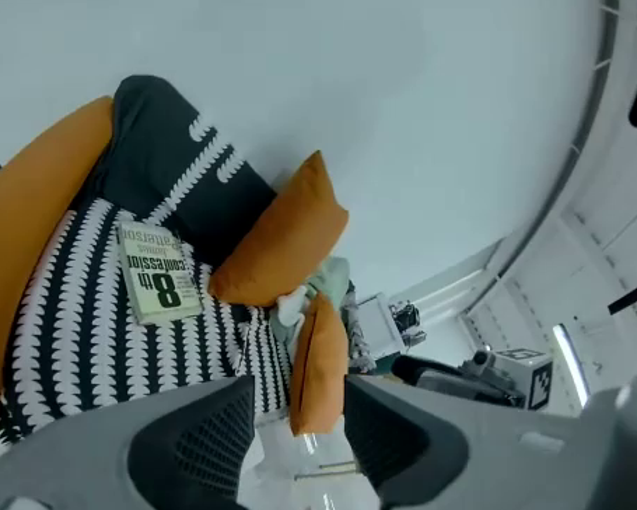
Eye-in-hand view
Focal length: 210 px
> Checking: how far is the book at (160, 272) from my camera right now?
0.416 metres
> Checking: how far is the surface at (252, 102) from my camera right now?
0.491 metres
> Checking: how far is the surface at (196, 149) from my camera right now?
0.472 metres
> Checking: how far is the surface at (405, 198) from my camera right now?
0.955 metres
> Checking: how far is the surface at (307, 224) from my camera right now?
0.627 metres
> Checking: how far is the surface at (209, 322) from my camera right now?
0.507 metres
